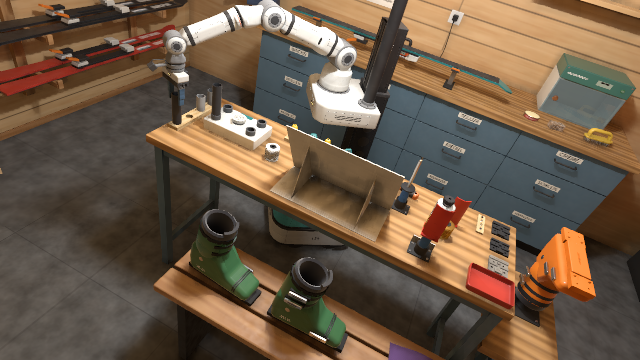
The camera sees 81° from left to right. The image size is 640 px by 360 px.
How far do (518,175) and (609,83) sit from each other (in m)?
0.700

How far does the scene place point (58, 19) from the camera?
89.12 inches

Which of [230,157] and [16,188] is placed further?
[16,188]

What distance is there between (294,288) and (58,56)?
90.41 inches

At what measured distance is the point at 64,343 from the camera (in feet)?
5.157

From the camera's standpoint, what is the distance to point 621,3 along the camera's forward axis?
2193mm

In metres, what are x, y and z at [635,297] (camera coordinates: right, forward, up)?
(2.140, 2.547, -0.797)

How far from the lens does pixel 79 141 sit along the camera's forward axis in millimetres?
2552

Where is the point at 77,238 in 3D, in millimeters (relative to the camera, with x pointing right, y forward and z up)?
(-1273, 1971, -307)

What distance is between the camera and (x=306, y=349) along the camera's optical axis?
1.304m

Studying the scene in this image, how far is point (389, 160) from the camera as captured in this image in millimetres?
2693

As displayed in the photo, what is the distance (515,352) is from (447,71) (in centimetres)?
188.0

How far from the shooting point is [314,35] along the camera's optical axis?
1552 mm

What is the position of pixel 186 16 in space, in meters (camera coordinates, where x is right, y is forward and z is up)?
(-1.224, 3.443, 1.499)

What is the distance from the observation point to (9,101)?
7.722 ft

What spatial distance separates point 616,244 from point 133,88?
4110 millimetres

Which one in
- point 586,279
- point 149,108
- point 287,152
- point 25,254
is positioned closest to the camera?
point 586,279

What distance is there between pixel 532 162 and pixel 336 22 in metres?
1.515

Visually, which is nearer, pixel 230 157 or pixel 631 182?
pixel 230 157

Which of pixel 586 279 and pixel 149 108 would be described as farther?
pixel 149 108

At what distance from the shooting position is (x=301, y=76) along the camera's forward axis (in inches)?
104.14

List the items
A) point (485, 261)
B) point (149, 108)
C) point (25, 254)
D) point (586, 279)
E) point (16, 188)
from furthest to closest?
point (149, 108), point (16, 188), point (25, 254), point (485, 261), point (586, 279)

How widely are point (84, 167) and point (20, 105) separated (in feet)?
1.975
